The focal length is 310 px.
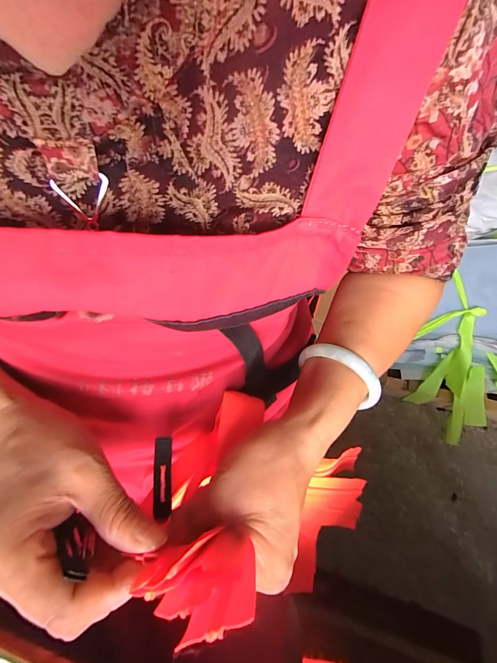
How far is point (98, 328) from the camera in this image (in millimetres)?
200

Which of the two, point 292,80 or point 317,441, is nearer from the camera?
point 292,80

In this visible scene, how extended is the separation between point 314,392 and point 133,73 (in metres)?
0.21

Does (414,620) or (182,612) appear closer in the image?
(182,612)

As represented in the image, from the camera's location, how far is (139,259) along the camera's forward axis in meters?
0.13

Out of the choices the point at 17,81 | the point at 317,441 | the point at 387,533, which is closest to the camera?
the point at 17,81

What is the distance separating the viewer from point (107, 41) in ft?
0.38

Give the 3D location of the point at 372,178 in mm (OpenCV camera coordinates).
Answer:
(57, -71, 147)

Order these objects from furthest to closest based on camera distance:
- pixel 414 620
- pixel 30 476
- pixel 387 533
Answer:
1. pixel 387 533
2. pixel 414 620
3. pixel 30 476

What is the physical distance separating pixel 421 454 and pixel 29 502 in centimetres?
109.2

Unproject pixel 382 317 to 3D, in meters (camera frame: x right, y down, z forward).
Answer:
(0.111, -0.012, 0.265)

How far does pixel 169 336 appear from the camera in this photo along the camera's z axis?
0.22 m

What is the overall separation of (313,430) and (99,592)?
14.2 cm

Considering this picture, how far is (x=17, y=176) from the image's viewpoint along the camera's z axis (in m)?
0.14

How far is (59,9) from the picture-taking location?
113 mm

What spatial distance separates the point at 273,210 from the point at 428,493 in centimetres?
108.4

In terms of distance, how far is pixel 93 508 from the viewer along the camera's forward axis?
170mm

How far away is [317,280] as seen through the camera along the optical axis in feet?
0.65

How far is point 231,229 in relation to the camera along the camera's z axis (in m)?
0.15

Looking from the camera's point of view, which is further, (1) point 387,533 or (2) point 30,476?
(1) point 387,533

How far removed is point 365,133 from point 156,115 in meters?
0.09

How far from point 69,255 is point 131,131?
63 mm

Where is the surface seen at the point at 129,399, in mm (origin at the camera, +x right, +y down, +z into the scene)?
(-89, 51, 229)
